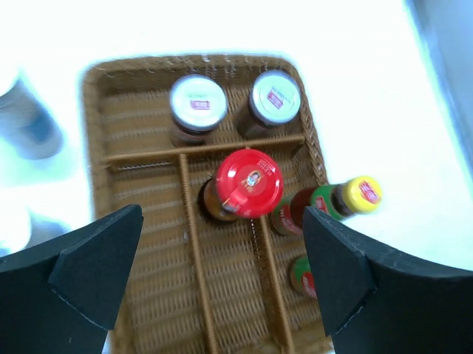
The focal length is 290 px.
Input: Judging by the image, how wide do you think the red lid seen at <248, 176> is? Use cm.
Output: About 6.6 cm across.
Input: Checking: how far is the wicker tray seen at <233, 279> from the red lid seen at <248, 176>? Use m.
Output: Straight line: 0.176 m.
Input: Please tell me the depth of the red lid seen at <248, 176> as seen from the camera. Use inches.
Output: Close to 10.8 in.
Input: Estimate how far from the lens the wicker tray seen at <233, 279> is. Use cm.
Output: Somewhere near 38.5 cm.
